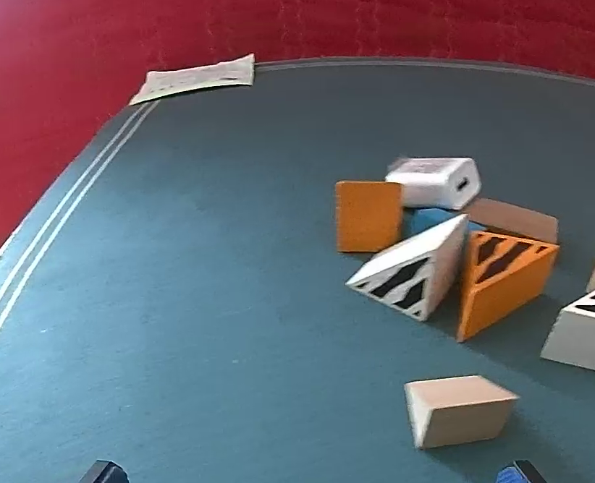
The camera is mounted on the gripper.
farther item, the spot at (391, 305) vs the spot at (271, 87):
spot at (271, 87)
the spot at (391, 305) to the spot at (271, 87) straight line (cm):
35.1
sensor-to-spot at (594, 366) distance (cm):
14.9
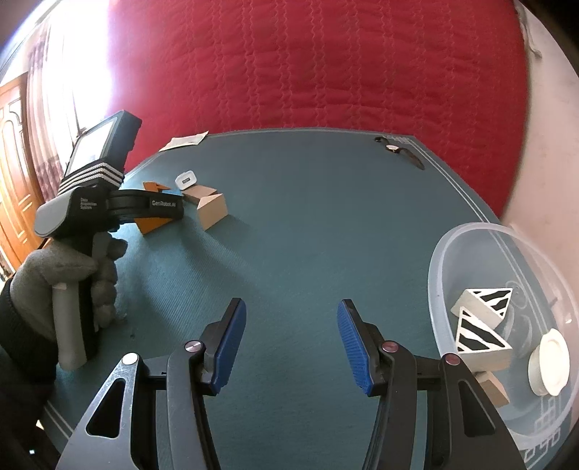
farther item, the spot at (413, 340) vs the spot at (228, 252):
spot at (228, 252)
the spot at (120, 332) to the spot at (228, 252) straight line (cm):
13.1
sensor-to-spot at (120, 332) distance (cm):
14.1
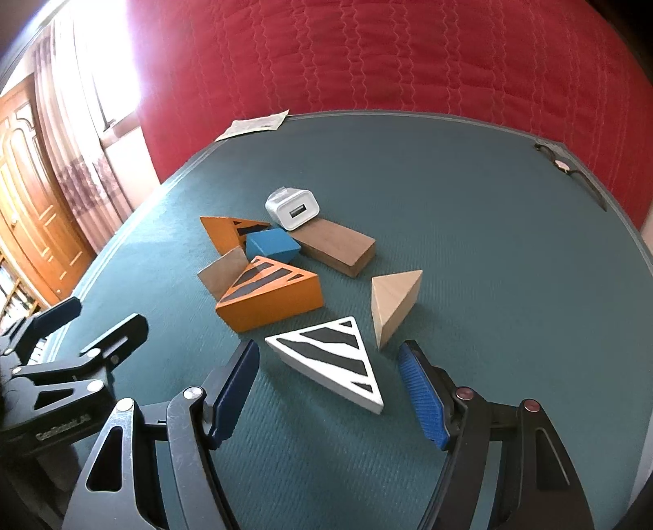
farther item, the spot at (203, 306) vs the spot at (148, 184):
spot at (148, 184)
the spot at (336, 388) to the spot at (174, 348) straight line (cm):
11.1
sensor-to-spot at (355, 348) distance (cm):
9.8
